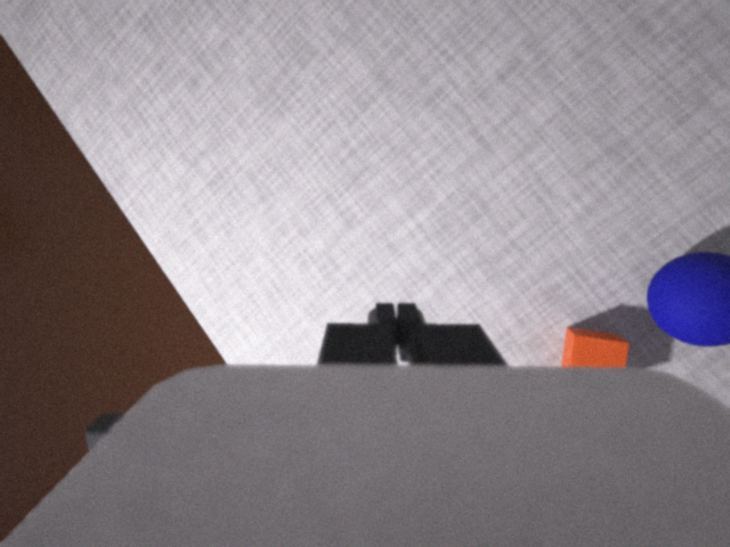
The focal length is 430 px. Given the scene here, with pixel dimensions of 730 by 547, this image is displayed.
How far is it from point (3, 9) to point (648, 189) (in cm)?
63.3

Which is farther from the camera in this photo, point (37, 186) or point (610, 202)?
point (37, 186)

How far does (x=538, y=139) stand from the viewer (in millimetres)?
308

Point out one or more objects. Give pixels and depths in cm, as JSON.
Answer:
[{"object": "cube", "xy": [593, 349], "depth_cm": 27.4}, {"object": "ball", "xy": [692, 299], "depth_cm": 23.9}]

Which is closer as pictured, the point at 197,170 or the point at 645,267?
the point at 645,267

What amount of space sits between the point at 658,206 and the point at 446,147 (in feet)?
0.488

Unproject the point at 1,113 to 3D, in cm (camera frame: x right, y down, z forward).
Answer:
(-121.0, -53.4, 143.7)

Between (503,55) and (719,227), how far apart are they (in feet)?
0.606

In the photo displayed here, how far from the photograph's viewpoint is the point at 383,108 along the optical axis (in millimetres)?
340

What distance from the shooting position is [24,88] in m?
1.403

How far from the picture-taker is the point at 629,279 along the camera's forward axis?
29.5cm

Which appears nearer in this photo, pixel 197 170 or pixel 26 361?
pixel 197 170

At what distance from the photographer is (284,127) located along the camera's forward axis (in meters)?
0.365

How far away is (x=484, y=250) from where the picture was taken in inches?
12.66

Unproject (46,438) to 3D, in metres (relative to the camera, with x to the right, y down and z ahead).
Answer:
(-1.060, 0.548, 1.435)

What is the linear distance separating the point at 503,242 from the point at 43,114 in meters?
1.629

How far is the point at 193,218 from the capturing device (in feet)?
1.296

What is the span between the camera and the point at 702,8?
0.277 meters
